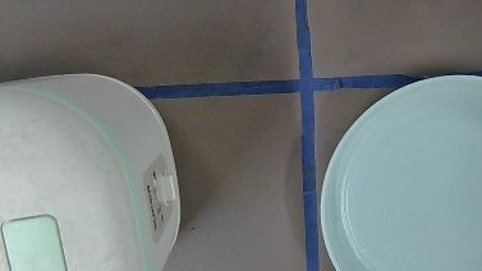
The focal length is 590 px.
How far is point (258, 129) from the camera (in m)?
0.460
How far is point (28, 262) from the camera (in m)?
0.279
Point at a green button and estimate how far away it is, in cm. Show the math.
Location: (32, 240)
Edge pixels: (10, 268), (64, 257)
Apparent span = √((64 − 10)² + (268 − 257)²) = 55 px
True span ≈ 2.6 cm
Depth = focal length × true span ÷ apparent span = 590 × 2.6 ÷ 55 = 27.9 cm
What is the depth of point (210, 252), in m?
0.474
